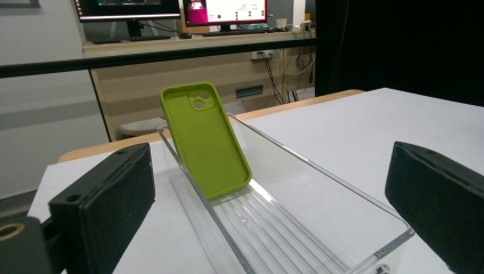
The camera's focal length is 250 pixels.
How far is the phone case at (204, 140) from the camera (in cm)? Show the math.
Real size: about 15.1 cm
Edges: (181, 86), (227, 192)
Apparent size = sqrt((227 - 181)^2 + (192 - 86)^2) = 116 px
Depth = focal length * real size / apparent size = 250 * 15.1 / 116 = 32.5 cm
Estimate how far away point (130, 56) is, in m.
1.010
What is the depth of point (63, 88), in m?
1.184
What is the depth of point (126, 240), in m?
0.072
